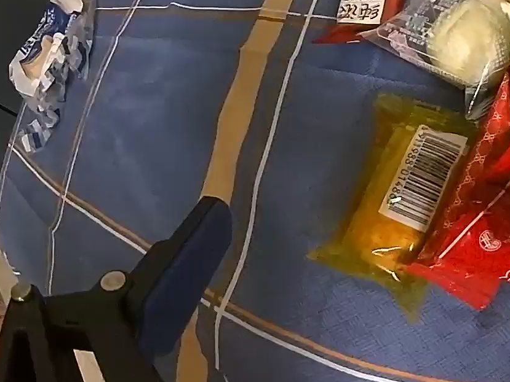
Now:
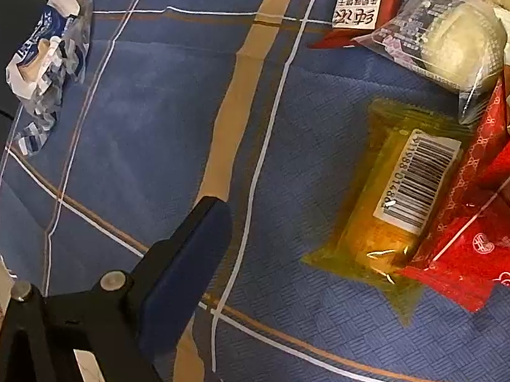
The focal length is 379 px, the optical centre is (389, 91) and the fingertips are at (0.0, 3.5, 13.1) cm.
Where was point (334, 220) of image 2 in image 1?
[339, 216]
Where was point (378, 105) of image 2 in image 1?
[384, 100]
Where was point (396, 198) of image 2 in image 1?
[401, 195]
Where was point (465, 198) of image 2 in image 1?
[472, 194]
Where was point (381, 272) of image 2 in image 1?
[386, 270]
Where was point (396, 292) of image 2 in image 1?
[402, 289]
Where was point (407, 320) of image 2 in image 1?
[413, 318]
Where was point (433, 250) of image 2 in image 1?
[439, 247]
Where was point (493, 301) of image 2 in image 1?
[499, 299]
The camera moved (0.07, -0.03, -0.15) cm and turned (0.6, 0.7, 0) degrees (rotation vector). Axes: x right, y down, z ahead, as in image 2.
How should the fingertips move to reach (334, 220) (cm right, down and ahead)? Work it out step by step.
In image 1: (339, 216)
Lens distortion: small
With the camera's turn undone = (339, 216) rotated by (-0.6, -0.7, 0) degrees = (334, 221)
Parallax in y = 221 − 220 = 1 px, too small to triangulate
Depth by eye ≈ 20.5 cm
Right of the camera ≈ -3.1 cm
Down from the camera ≈ 7.3 cm
Offset = (right, down, depth) − fingertips = (-3.1, 7.3, 20.5) − (0.0, 3.5, 13.1) = (-3.1, 3.8, 7.4) cm
Between the fingers? no
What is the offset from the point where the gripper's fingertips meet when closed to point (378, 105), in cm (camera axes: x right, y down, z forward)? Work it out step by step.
In image 1: (384, 100)
Lens distortion: small
With the camera's turn undone = (384, 100) rotated by (-0.6, -0.7, 0) degrees = (379, 104)
Parallax in x = 379 − 378 = 1 px, too small to triangulate
Depth by eye ≈ 21.5 cm
Right of the camera = (x − centre x) × depth / focal length = (378 − 389) × 21.5 / 379 = -0.6 cm
Down from the camera = (y − centre y) × depth / focal length = (105 − 91) × 21.5 / 379 = 0.8 cm
Offset = (right, down, depth) − fingertips = (-0.6, 0.8, 21.5) − (0.0, 3.5, 13.1) = (-0.6, -2.7, 8.4) cm
Between the fingers? no
